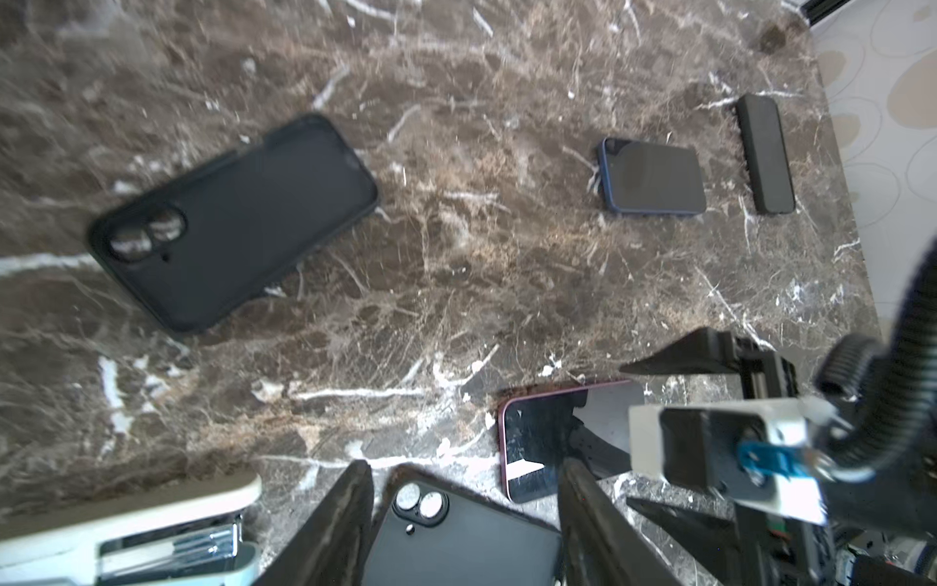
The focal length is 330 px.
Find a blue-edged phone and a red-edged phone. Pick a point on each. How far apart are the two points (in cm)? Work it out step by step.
Blue-edged phone: pixel (652, 176), depth: about 34.0 cm
Red-edged phone: pixel (554, 426), depth: about 26.2 cm
Gap across the image: about 24.5 cm
Depth gap = 34.0 - 26.2 = 7.8 cm
Straight-line distance = sqrt(gap across the image^2 + depth gap^2) = sqrt(24.5^2 + 7.8^2) = 25.7 cm
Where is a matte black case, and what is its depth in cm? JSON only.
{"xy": [261, 208], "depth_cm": 21.0}
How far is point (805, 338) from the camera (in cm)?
42.1
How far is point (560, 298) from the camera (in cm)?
28.8
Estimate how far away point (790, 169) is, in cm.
44.2
